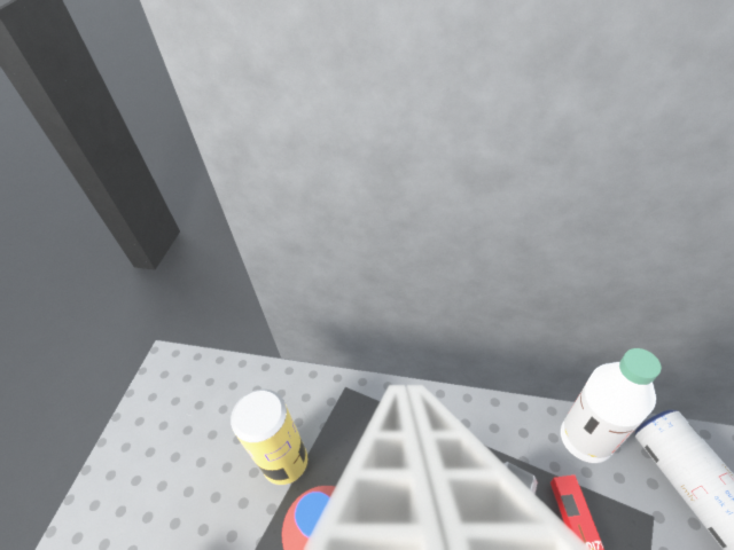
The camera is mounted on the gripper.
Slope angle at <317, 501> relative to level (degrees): 0
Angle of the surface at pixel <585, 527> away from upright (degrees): 90
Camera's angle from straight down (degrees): 41
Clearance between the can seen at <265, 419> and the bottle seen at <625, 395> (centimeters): 29.5
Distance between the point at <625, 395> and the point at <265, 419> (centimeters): 33.2
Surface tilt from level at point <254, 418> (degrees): 0
